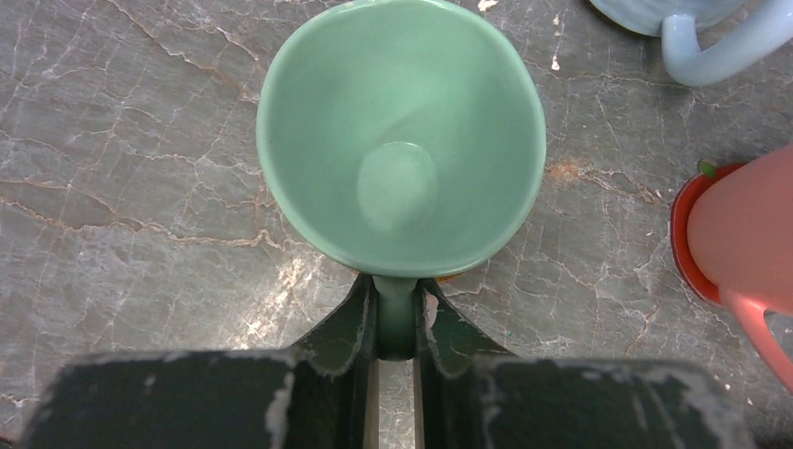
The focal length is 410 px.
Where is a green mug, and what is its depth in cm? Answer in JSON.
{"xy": [400, 119], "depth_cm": 16.4}
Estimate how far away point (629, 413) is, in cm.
3.2
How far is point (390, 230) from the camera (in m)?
0.17
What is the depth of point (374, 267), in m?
0.12
